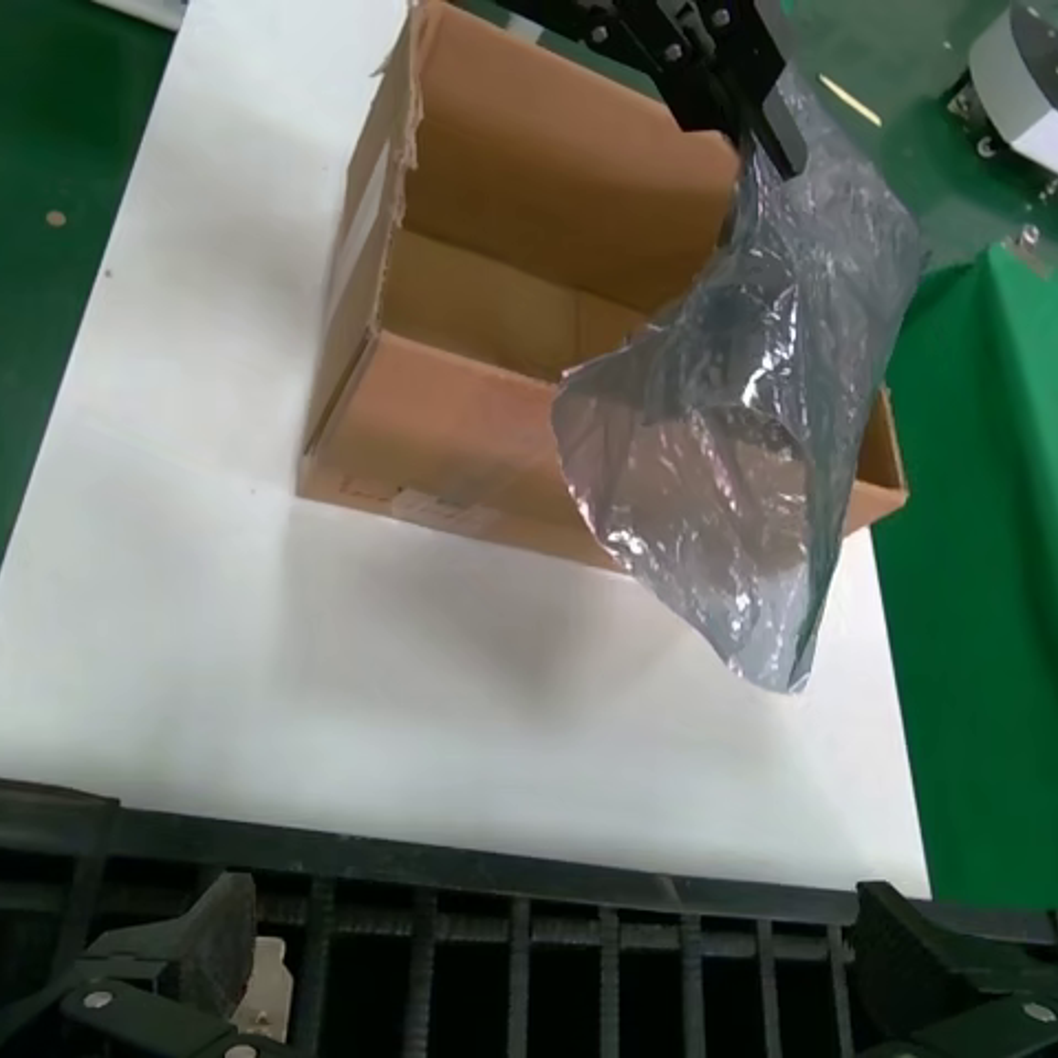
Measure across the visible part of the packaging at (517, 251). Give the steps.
Physical size ≈ 28.3 cm
Endpoints: (426, 524), (579, 66)
Size in the image = √((579 - 426)² + (524 - 66)²) = 483 px
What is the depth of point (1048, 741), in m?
0.82
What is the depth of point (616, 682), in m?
0.54
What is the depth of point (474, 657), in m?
0.51
